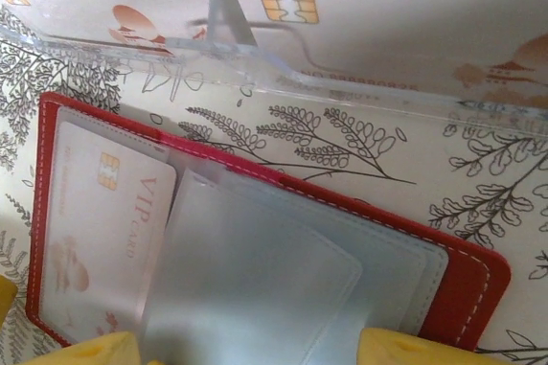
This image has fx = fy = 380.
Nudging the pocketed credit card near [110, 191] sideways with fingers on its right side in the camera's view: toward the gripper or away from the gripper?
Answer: Away from the gripper
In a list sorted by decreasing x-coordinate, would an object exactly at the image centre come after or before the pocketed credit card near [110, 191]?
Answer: Before
